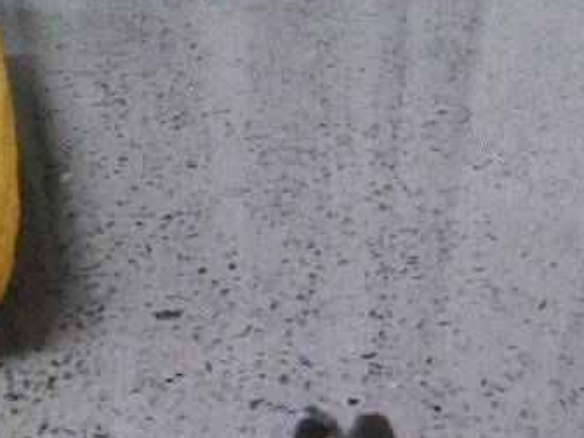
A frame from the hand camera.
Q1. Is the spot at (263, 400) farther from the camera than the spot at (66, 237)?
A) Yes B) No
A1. B

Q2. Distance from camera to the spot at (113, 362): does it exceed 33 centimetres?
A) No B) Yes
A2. A

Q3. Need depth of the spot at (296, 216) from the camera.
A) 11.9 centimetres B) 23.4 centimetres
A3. B

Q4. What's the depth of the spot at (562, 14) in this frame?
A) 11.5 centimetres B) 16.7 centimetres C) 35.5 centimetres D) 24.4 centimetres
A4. C

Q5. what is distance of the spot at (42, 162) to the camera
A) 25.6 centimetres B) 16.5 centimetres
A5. A

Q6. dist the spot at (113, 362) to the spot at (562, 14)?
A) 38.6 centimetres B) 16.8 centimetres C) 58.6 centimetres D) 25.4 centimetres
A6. D

